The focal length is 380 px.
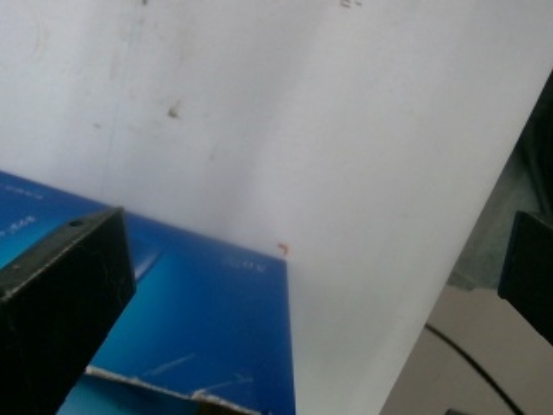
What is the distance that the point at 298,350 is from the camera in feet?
1.133

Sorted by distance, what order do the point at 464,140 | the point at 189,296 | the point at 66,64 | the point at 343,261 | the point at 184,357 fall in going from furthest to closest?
1. the point at 343,261
2. the point at 464,140
3. the point at 66,64
4. the point at 189,296
5. the point at 184,357

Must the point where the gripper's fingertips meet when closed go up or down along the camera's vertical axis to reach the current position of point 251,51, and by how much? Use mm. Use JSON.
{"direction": "up", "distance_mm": 118}

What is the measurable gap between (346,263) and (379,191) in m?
0.068

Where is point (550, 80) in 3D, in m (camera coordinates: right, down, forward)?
(0.283, -0.131, 0.383)

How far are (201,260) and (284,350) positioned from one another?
9.5cm

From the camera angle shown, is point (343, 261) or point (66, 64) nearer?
point (66, 64)

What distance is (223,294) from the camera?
0.234 m

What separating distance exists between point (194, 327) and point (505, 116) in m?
0.268

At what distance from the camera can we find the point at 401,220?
1.009 feet

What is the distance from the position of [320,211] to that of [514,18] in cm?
19.4

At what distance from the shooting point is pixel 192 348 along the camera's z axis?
0.595 feet

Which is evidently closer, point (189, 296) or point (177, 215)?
point (189, 296)

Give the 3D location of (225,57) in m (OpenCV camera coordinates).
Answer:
(-0.036, -0.106, 0.266)

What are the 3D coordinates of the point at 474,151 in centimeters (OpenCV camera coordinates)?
(15.4, -4.4, 29.1)

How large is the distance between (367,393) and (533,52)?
0.323 metres

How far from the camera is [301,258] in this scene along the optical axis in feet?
1.037

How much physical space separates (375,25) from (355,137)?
0.079 meters

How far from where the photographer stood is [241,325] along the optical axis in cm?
21.2

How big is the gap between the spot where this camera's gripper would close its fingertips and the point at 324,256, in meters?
0.208

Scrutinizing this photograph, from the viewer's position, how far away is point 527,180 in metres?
0.402

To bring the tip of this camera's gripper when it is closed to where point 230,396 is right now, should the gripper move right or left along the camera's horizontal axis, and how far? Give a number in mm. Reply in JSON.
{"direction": "left", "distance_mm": 30}

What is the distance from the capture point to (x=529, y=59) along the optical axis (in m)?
0.270

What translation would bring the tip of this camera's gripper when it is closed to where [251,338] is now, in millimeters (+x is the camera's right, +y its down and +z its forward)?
(-24, 63, 90)

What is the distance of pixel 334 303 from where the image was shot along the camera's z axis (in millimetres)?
330

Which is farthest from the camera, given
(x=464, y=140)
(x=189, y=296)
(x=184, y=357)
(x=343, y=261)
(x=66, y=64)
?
(x=343, y=261)
